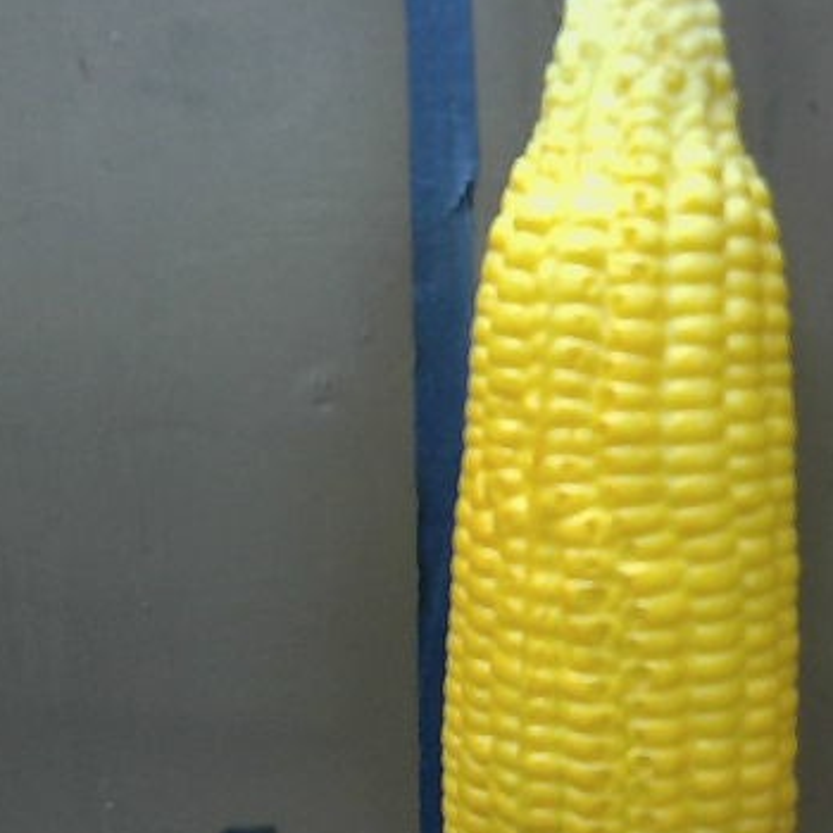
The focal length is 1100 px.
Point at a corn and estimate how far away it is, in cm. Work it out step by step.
Location: (619, 722)
Edges: (462, 467), (790, 472)
Apparent span = sqrt((790 - 462)**2 + (472 - 467)**2) = 328 px
Physical span ~ 4.3 cm
Depth = focal length * physical span / apparent span = 1100 * 4.3 / 328 = 14.4 cm
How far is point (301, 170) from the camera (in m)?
0.173
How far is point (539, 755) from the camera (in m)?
0.140
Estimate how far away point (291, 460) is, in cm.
18.4
